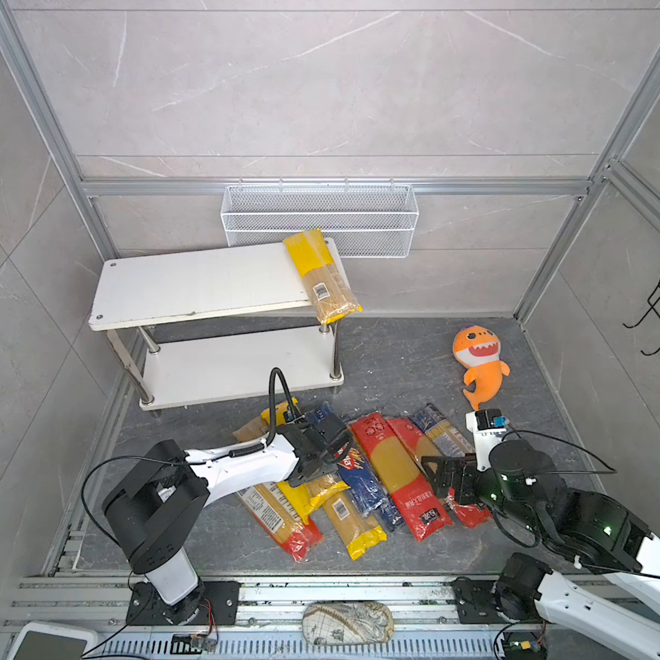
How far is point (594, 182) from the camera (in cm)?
92.5
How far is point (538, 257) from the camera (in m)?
1.12
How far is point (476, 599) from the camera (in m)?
0.75
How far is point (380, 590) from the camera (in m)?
0.77
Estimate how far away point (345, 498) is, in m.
0.84
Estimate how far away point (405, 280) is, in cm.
118.3
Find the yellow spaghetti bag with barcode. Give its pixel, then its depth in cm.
(331, 298), 73.0 cm
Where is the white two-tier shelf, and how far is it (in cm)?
(212, 328), 121.0 cm
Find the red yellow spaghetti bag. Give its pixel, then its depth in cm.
(421, 506), 80.7 cm
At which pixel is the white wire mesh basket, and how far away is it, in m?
(381, 228), 0.899 m
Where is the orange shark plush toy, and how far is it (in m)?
(477, 348), 1.046 m
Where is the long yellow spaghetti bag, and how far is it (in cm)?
(359, 532), 80.8 cm
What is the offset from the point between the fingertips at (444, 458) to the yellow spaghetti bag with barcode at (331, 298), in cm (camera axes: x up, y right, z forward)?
28.6, -20.0, 1.6
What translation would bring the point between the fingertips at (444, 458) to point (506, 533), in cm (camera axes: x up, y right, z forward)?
-8.4, 5.9, -10.8
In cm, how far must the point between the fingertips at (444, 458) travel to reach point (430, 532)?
17.9
